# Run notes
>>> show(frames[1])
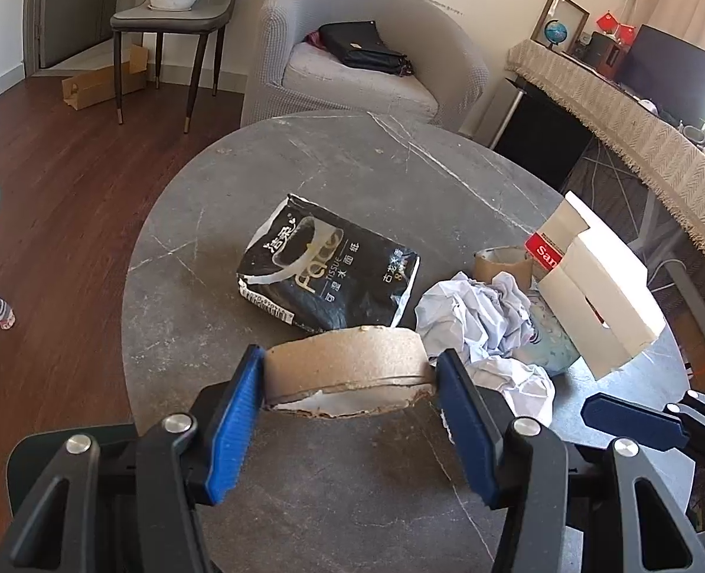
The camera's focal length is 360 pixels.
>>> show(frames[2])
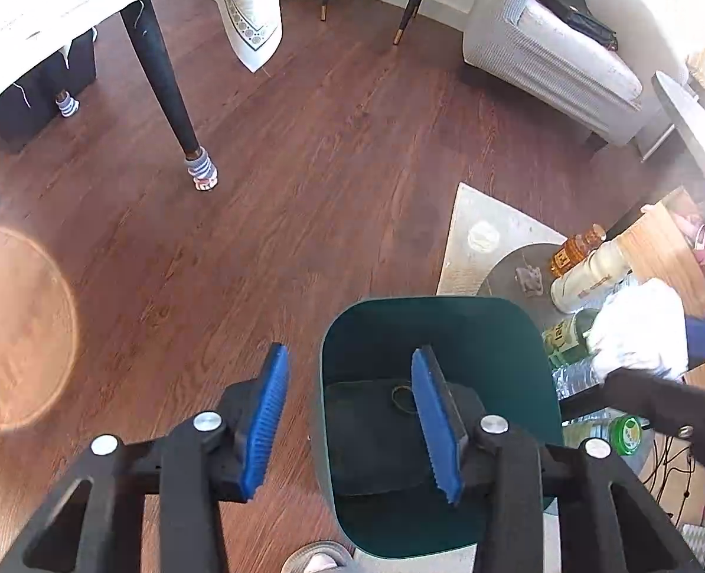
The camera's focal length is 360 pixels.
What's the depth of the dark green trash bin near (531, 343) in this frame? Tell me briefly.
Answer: Close to 32.8 cm.
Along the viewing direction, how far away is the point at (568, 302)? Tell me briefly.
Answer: It's 51.3 cm away.
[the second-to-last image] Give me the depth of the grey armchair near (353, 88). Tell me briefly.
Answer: That's 91.8 cm.
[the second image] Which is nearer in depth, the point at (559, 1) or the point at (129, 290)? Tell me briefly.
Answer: Closer: the point at (129, 290)
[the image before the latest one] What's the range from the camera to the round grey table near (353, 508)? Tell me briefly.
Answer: Estimated at 12.1 cm.
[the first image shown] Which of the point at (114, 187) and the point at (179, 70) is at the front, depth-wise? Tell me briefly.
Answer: The point at (114, 187), by the look of it.
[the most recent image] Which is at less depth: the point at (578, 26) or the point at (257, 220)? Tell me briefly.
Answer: Looks like the point at (257, 220).
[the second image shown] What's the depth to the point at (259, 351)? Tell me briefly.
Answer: About 54.8 cm.
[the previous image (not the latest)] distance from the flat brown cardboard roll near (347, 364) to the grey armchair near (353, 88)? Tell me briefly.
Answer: approx 100.1 cm
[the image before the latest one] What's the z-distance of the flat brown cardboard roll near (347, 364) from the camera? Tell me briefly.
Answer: That's 10.1 cm.
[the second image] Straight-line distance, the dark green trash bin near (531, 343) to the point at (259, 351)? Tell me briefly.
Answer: Roughly 39.3 cm in a straight line.
